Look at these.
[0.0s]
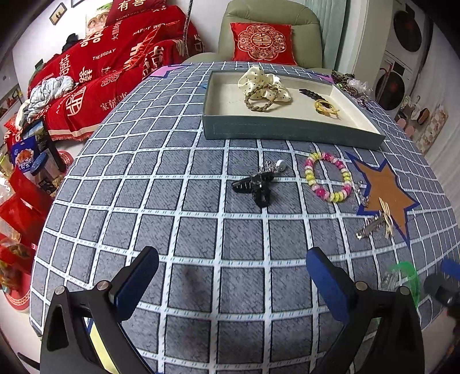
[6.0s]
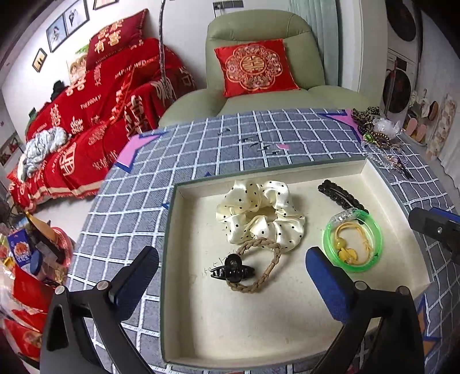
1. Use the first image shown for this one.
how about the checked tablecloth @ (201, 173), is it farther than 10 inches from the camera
no
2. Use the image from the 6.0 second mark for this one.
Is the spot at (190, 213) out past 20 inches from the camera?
no
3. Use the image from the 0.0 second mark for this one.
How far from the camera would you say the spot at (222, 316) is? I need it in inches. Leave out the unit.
4.3
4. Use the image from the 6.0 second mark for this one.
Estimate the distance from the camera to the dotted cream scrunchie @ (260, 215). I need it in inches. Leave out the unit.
7.5
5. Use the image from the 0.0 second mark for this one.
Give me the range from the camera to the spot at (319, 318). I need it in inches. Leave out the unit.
4.1
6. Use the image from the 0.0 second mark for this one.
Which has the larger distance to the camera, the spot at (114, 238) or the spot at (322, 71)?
spot at (322, 71)
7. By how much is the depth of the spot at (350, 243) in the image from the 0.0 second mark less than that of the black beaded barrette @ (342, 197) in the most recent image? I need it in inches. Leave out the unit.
2.5
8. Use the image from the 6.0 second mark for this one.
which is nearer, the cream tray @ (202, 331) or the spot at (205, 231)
cream tray @ (202, 331)
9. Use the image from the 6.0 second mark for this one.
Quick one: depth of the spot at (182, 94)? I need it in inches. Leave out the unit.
45.3
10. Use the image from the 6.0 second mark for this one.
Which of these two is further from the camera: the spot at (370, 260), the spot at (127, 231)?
spot at (127, 231)
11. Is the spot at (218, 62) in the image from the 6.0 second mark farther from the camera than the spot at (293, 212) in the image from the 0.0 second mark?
yes
